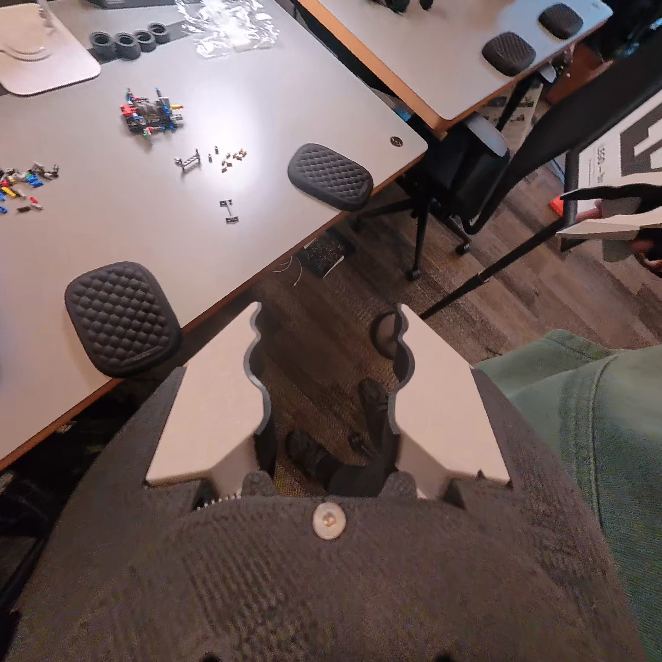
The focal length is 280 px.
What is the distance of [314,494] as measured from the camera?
3.548 ft

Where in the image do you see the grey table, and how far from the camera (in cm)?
(107, 222), 48.6 cm

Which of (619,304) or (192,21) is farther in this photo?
(619,304)

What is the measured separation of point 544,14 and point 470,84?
54.2 centimetres

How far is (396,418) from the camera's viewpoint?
7.4 centimetres

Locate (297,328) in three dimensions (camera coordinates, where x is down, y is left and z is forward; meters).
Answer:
(-0.012, 0.152, 1.259)

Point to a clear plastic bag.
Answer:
[229,28]

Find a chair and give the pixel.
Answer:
[465,179]

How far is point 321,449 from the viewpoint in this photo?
1078mm

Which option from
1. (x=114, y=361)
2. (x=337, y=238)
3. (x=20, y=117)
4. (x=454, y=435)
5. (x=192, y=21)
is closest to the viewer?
(x=454, y=435)

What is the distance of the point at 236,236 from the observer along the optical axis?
1.742 ft

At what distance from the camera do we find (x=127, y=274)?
0.448 metres

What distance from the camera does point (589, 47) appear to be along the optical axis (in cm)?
208.3

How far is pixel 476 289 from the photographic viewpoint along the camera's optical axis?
60.81 inches

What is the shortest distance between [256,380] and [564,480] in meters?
0.082

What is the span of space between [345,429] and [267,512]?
1193mm

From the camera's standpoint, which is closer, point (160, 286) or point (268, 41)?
point (160, 286)

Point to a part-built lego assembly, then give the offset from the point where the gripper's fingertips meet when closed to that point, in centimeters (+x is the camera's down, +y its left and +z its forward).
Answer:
[152,115], offset (-41.1, 35.2, 39.6)

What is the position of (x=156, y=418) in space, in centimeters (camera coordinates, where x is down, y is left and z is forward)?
(2.3, 4.6, 7.4)

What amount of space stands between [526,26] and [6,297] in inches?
60.59

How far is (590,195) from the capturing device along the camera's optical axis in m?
0.329
